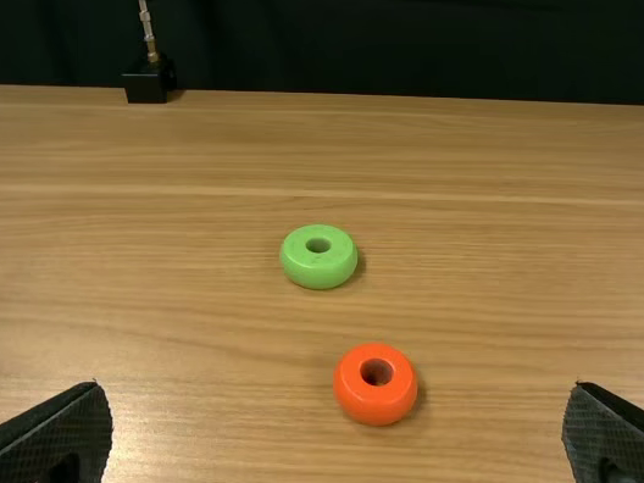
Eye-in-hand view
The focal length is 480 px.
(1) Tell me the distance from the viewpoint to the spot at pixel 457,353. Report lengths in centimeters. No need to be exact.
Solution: Looks like 28 centimeters.
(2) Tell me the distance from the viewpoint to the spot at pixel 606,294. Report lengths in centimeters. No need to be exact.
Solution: Looks like 32 centimeters.
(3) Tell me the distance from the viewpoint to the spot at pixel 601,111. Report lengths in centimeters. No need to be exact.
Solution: Looks like 56 centimeters.
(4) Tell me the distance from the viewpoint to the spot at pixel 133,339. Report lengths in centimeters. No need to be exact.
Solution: Looks like 29 centimeters.
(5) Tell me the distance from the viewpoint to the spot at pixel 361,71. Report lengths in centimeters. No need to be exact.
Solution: Looks like 69 centimeters.
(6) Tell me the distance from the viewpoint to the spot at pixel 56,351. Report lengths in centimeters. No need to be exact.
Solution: Looks like 28 centimeters.
